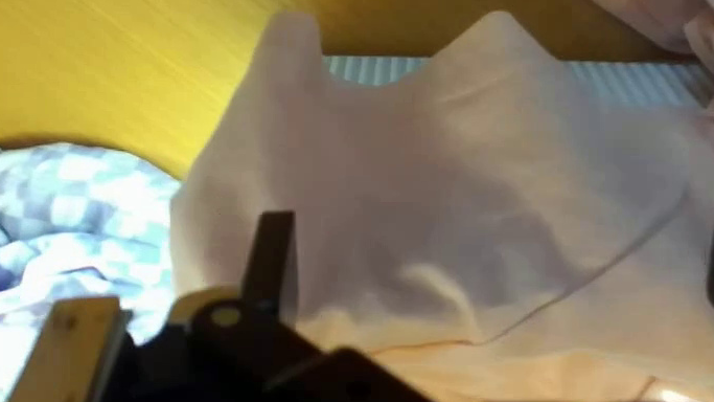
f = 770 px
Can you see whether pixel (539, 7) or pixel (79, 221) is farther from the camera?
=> Pixel (79, 221)
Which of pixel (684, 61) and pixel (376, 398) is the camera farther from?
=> Pixel (684, 61)
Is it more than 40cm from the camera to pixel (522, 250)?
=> No
